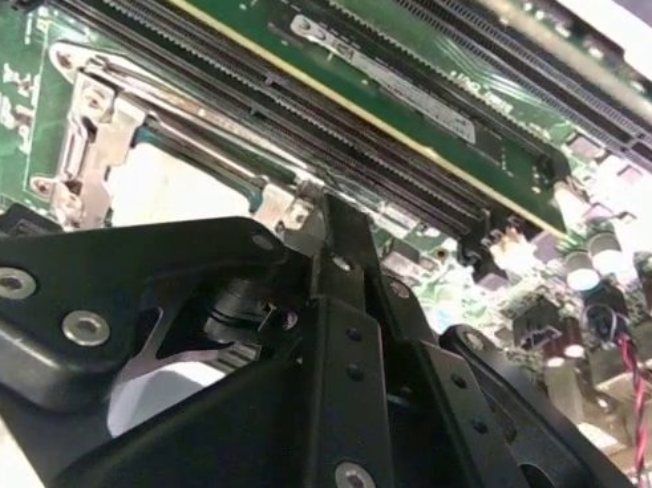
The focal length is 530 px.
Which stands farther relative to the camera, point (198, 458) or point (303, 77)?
point (303, 77)

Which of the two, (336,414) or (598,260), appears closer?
(336,414)

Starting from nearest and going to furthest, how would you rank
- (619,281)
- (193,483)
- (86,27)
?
1. (193,483)
2. (86,27)
3. (619,281)

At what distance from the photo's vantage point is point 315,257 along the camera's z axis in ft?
0.406

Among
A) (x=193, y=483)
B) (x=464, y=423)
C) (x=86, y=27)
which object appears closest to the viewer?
(x=193, y=483)

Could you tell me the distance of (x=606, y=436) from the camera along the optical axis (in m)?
0.174

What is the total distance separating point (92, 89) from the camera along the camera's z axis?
0.484ft

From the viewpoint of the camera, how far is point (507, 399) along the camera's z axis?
10.9cm

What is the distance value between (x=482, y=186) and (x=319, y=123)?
0.052 meters

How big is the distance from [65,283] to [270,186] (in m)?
0.089

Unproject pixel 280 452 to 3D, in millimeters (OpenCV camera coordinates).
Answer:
(-6, 29, 72)

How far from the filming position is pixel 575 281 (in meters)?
0.159

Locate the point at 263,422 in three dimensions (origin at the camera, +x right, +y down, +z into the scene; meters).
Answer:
(-0.009, 0.026, 0.075)

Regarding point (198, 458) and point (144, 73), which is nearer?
point (198, 458)

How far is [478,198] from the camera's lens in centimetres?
14.9

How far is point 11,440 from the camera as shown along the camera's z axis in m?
0.064

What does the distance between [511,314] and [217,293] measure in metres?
0.117

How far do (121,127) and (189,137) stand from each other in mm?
20

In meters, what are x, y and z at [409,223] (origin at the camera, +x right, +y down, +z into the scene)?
(0.026, -0.006, 0.167)

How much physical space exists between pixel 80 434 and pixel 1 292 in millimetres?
22

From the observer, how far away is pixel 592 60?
55 mm

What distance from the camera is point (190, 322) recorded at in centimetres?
10.9

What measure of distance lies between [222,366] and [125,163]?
0.117 meters
